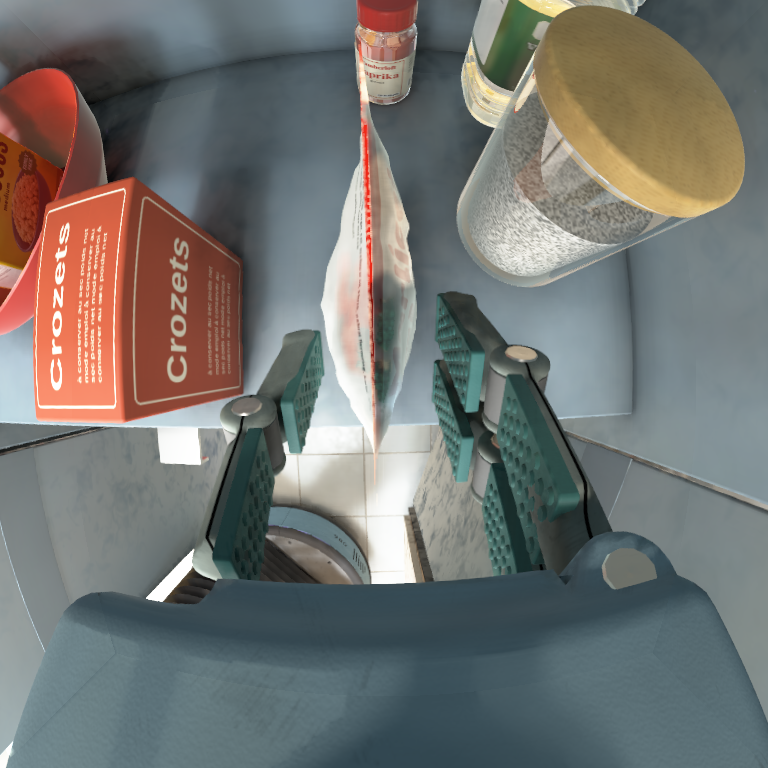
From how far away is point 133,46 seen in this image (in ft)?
0.669

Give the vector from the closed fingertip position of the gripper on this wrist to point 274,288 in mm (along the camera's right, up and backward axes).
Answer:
(-78, 66, -144)

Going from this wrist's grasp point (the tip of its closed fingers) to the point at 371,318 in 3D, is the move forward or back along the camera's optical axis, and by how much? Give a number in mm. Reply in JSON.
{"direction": "back", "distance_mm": 37}

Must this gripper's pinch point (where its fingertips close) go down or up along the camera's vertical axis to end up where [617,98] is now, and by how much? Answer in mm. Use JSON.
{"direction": "up", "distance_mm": 96}

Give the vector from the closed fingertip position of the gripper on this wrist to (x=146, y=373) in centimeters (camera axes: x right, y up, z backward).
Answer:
(-9.8, 0.1, -1.5)

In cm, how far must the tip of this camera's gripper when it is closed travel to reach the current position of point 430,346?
15.4

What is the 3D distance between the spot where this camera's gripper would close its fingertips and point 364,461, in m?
1.063

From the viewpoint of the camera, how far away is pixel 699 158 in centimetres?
9.7

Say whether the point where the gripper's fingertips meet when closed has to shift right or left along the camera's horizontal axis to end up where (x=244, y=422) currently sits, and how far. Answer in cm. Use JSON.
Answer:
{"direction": "left", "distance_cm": 3.2}

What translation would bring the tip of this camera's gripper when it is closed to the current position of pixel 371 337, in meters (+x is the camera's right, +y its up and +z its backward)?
(-0.002, 0.009, 0.028)

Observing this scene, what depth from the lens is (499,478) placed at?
93 millimetres

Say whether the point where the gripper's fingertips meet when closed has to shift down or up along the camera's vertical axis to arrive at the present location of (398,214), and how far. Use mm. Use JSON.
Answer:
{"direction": "up", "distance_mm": 58}

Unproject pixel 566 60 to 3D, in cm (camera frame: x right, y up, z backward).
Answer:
(6.3, 11.2, -9.5)

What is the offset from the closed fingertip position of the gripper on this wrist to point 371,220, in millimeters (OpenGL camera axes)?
(-2, 46, 17)

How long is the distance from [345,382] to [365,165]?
8.8cm

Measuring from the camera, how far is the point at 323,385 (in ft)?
0.914

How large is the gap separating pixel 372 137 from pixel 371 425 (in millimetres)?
97

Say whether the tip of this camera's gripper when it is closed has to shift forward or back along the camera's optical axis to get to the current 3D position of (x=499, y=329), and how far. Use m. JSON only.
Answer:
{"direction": "forward", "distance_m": 0.149}

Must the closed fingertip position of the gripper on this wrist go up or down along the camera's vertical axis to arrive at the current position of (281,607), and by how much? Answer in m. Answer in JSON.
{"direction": "down", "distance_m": 0.029}

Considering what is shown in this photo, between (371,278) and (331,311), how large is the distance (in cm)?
7.1
